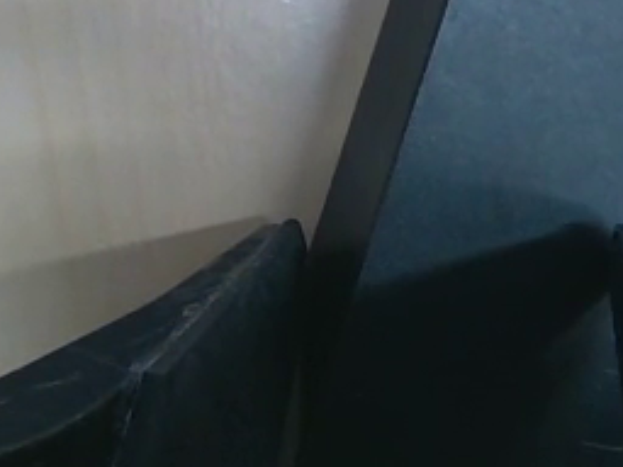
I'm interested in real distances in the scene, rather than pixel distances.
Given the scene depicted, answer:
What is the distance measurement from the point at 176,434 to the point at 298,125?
66 mm

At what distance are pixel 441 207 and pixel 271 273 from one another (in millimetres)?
25

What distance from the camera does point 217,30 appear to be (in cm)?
14.8

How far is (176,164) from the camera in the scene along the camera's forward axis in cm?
15.0

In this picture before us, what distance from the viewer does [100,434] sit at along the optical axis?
0.082 metres

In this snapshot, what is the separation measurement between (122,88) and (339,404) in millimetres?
56

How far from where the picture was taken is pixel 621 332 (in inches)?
5.45

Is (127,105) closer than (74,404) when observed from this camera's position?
No

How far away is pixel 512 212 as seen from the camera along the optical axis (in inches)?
5.39

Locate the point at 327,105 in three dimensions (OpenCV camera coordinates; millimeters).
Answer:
(3, -21, 154)

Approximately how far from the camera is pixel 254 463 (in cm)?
12.9

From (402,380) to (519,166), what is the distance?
3.5cm

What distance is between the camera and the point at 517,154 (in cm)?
13.5

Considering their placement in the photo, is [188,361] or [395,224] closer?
[188,361]

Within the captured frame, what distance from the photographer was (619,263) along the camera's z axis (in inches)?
5.25

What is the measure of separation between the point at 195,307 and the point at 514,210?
5.0 cm

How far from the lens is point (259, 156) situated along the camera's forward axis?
0.153 meters

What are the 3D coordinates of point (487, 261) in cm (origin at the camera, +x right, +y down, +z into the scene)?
(2.6, 0.4, 13.8)

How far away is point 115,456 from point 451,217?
2.55 inches

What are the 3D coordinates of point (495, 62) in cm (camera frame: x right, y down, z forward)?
(2.6, -2.4, 13.2)
